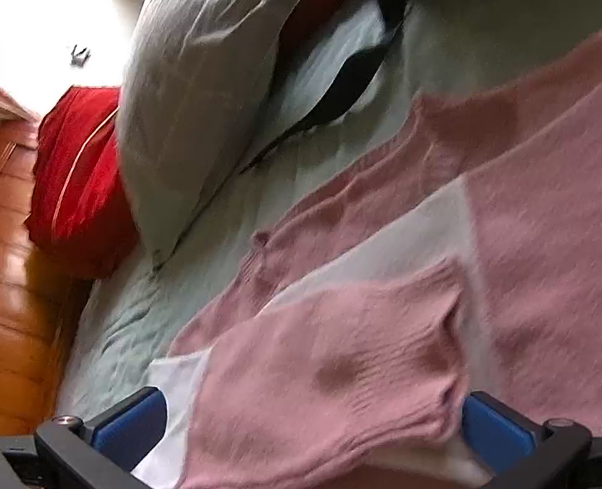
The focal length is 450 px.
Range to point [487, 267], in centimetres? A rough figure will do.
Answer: Roughly 15 centimetres from the viewpoint.
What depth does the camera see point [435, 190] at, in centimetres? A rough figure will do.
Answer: 20 centimetres, roughly.
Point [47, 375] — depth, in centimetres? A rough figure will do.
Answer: Estimated at 116 centimetres.
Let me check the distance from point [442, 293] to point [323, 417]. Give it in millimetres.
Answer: Around 79 millimetres.
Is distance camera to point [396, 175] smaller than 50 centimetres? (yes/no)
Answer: Yes.
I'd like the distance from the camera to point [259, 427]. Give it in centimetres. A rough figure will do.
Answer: About 23 centimetres from the camera.
